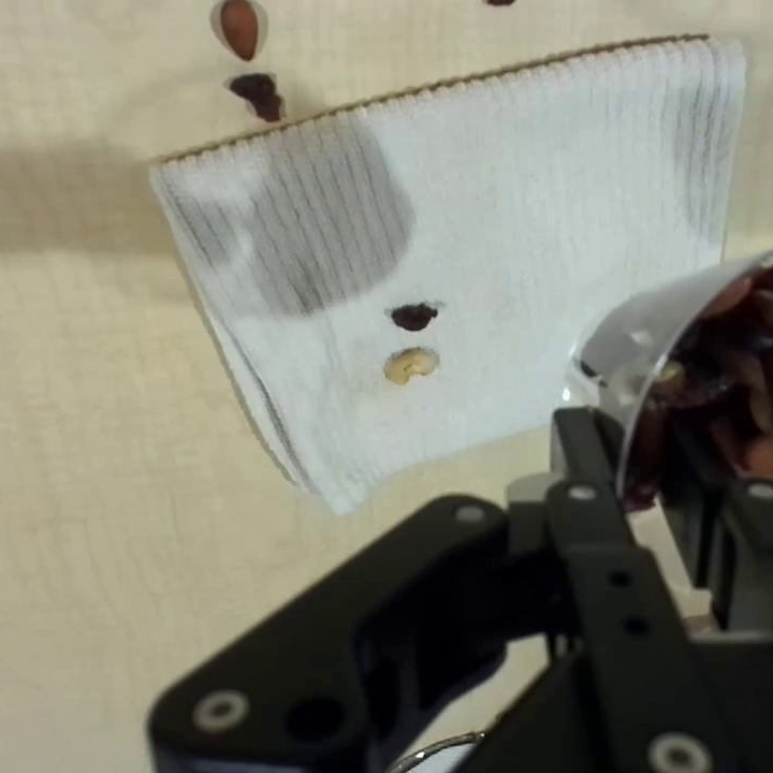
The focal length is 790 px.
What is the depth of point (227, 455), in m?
0.384
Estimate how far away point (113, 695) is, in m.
0.497
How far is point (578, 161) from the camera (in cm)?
31.7
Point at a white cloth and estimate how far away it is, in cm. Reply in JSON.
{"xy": [540, 235], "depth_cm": 33.4}
